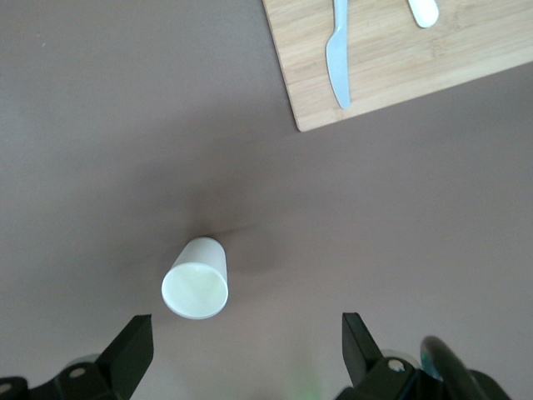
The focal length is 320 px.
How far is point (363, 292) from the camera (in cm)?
47.9
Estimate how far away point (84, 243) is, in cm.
43.1
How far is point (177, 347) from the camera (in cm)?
50.4
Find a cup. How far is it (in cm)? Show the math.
Location: (196, 280)
Opposite edges: (195, 238), (195, 319)
Size in pixels = 319 - 238 = 81 px
True size ~ 10.0 cm
Distance from the camera = focal length * true size / size in pixels = 320 * 10.0 / 81 = 39.5 cm
